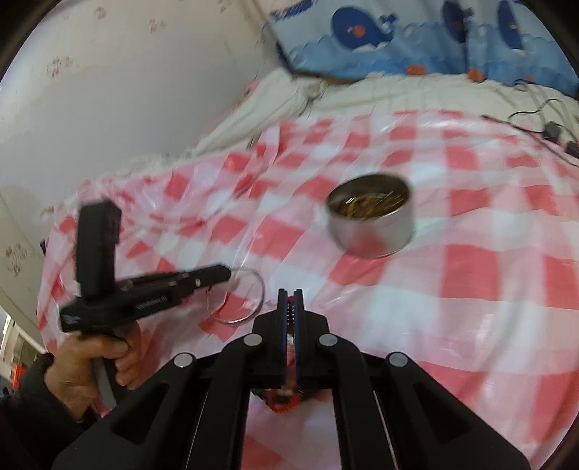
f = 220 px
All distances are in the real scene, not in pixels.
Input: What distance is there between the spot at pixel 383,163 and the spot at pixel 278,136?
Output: Best guess: 28.4 centimetres.
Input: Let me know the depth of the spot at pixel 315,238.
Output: 26.6 centimetres.
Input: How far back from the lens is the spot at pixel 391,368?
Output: Estimated at 6.1 centimetres.
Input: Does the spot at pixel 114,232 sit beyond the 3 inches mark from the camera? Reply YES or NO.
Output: YES
